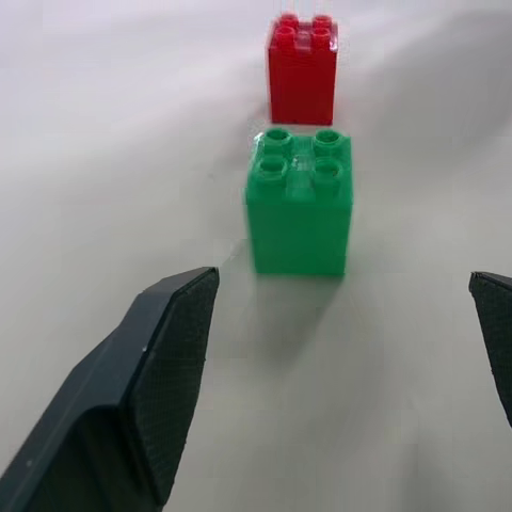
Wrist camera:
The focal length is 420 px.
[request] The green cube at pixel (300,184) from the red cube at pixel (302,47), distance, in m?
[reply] around 0.099 m
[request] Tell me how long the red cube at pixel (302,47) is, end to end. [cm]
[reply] around 5.1 cm
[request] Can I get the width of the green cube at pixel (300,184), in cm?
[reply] around 3.3 cm
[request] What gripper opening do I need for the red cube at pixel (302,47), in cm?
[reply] around 3.3 cm
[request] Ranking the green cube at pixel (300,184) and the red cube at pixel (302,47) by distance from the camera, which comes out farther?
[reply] the red cube
